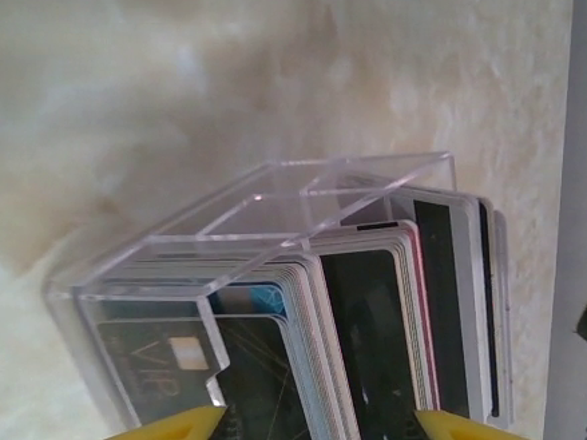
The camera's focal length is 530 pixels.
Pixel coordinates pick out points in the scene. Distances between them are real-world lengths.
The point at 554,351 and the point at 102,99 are 58 cm apart.
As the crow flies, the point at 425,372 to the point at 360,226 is 6 cm.
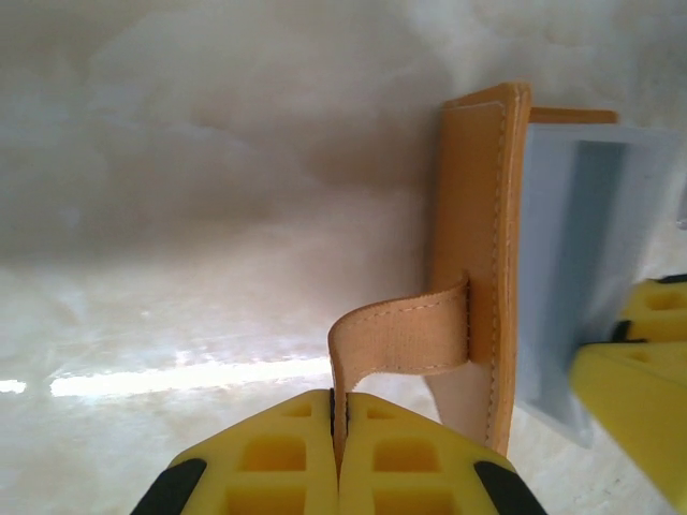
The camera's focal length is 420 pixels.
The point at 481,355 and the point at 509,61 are 10 cm apart.
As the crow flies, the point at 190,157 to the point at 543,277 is 11 cm.
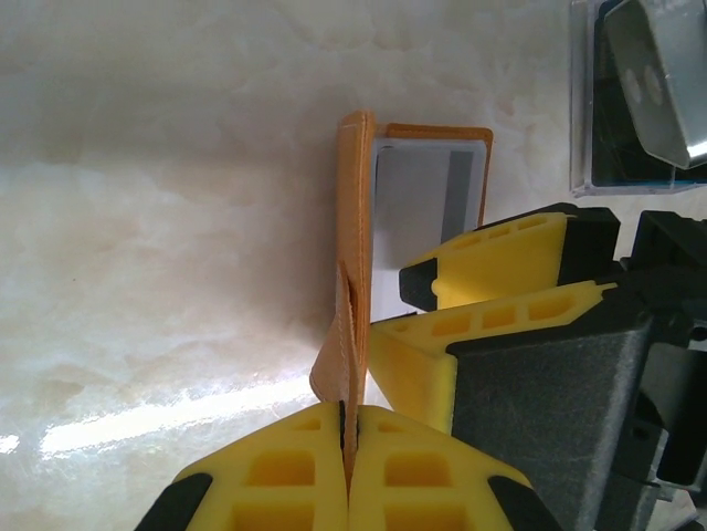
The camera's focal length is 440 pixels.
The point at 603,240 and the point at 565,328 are 7 cm apart.
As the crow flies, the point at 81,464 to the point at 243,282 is 9 cm.
